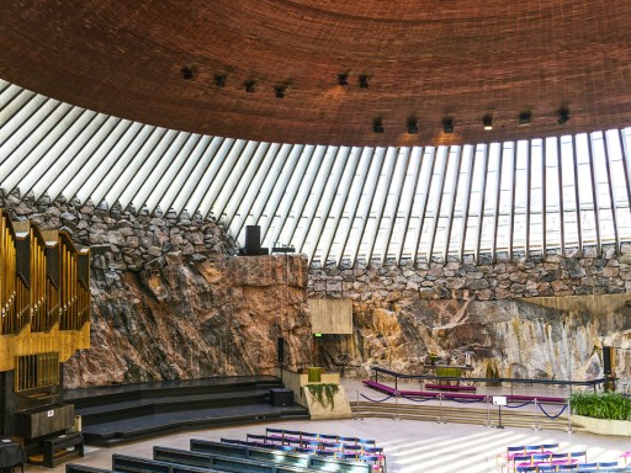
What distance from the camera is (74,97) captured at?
10.9m

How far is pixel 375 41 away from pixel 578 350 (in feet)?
49.3

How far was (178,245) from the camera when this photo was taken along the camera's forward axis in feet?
64.5

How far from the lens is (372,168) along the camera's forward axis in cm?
1940

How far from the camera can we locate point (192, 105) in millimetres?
11495

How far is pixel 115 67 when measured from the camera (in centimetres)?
965

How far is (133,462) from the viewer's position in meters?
7.90

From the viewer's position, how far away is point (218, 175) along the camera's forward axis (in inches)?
744

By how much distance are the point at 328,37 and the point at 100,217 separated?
1173 cm

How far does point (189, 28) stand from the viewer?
8.64m

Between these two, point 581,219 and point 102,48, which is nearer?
point 102,48

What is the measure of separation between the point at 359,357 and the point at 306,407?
686 centimetres

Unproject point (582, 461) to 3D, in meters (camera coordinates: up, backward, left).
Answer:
(-3.84, -11.05, -4.54)

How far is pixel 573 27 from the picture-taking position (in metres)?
8.94

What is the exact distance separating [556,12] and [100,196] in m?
13.6

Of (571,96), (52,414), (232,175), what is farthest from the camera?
(232,175)

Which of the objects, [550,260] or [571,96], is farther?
[550,260]

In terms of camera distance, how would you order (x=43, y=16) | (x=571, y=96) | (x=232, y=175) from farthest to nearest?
(x=232, y=175) > (x=571, y=96) > (x=43, y=16)

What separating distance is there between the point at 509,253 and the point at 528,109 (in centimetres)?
1060

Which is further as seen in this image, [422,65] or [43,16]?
[422,65]

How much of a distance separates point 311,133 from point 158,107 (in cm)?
328

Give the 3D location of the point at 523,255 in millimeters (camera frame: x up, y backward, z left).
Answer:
(-657, -22173, -7076)

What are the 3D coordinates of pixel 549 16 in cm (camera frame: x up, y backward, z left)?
(289, -861, -306)
